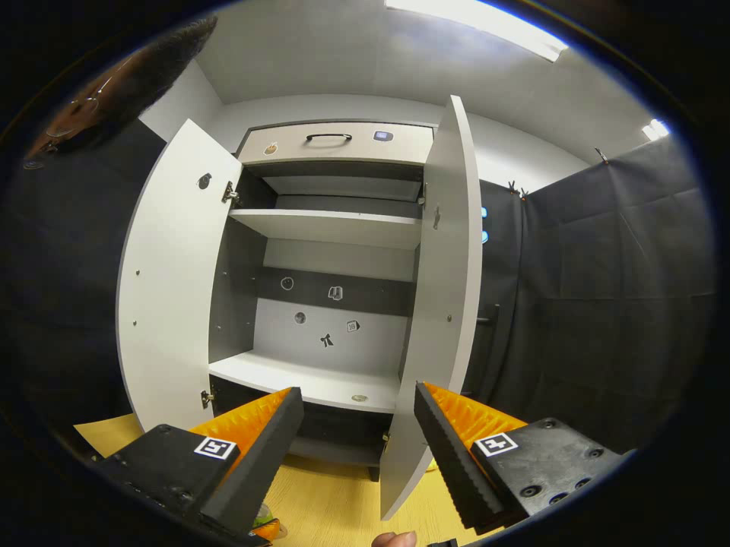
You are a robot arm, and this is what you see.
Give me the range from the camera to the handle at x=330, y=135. 50.2 cm
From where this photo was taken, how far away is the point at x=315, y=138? 50.8 cm
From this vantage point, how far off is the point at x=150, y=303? 27.6 cm
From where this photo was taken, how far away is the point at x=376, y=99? 177.3 cm
